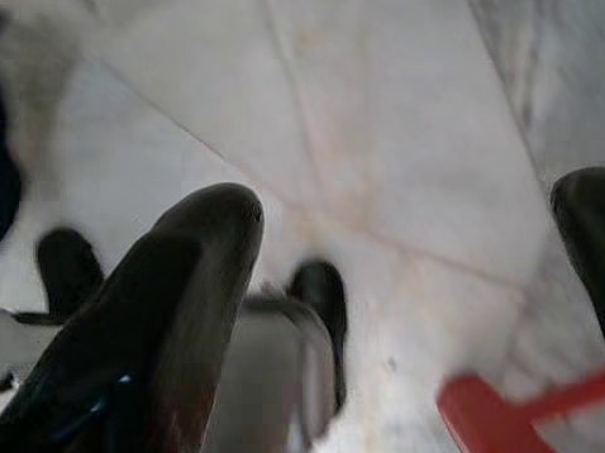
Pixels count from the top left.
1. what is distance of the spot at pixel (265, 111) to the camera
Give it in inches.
That's 23.4 inches.
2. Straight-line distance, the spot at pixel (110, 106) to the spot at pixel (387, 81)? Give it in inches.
Estimated: 12.9 inches.
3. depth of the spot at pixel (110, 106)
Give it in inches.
Somewhere near 24.0 inches.
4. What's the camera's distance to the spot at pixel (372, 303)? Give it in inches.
The depth is 23.9 inches.
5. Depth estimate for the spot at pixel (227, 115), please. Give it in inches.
Close to 23.6 inches.
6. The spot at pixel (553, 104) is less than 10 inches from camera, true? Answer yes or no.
No.
